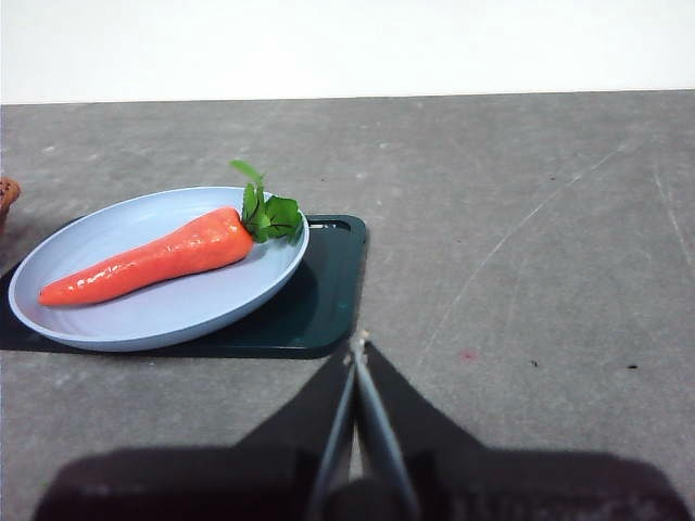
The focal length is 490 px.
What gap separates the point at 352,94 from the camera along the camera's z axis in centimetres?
75.2

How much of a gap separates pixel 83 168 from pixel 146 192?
0.120 meters

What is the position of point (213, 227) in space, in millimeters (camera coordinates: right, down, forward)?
(-102, -23, 351)

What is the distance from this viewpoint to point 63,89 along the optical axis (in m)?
0.795

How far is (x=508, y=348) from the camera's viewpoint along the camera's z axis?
295 millimetres

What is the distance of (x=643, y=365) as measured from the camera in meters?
0.279

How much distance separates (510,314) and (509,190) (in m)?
0.185

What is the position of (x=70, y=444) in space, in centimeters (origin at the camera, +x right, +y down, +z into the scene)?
(-14.8, 9.6, 25.4)

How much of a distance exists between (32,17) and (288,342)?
2.465 ft

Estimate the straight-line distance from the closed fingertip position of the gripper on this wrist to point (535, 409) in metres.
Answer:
0.171

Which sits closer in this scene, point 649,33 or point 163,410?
point 163,410

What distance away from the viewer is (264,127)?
0.657 m

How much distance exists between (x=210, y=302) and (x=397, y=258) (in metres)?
0.144

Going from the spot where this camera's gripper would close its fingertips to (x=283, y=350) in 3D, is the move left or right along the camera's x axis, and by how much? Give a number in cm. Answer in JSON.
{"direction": "left", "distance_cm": 4.5}

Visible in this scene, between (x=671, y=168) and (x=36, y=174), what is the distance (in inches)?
26.83

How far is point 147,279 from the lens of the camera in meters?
0.338

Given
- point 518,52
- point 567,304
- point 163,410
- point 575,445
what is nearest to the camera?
point 575,445

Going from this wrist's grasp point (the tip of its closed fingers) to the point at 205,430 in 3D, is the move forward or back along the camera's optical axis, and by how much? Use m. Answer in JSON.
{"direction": "forward", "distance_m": 0.135}

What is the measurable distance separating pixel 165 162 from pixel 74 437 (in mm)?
385

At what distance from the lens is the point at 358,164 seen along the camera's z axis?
539 mm

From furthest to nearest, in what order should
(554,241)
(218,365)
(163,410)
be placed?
(554,241), (218,365), (163,410)

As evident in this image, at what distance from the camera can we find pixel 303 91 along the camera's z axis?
0.757m

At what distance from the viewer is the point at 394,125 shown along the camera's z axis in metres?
0.639

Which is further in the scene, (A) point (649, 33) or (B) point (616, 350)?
(A) point (649, 33)

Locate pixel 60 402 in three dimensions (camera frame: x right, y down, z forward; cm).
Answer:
(-16.8, 8.1, 27.9)

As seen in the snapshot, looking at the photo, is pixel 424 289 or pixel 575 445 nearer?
pixel 575 445

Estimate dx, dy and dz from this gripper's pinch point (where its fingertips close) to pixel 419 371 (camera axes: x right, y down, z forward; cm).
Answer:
(3.6, 3.6, 16.1)
